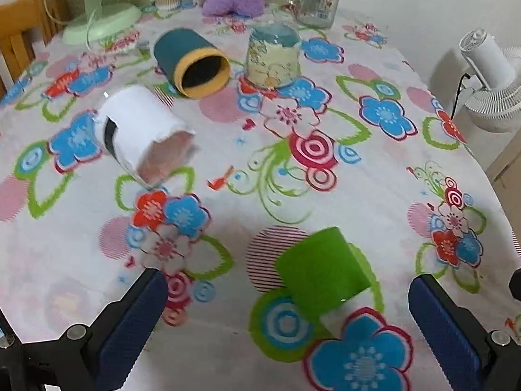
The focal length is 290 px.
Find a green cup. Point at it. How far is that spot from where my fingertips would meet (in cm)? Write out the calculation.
Where the fingertips would meet: pixel (285, 263), depth ≈ 13.1 cm
Green cup: pixel (321, 271), depth ≈ 16.7 cm
Ahead = object depth − fingertip depth = 16.7 − 13.1 = 3.6 cm
Right of the fingertips ≈ 2.1 cm
Down from the fingertips ≈ 1.5 cm
Total distance = √(ahead² + right² + down²) = √(3.6² + 2.1² + 1.5²) = 4.4 cm
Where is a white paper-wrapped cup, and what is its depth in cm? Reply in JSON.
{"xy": [144, 136], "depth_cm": 19.2}
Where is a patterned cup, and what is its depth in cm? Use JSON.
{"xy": [273, 58], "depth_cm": 30.6}
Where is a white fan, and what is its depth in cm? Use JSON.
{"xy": [502, 80], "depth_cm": 55.6}
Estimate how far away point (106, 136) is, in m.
0.201
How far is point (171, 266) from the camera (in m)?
0.201
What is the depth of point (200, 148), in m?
0.272
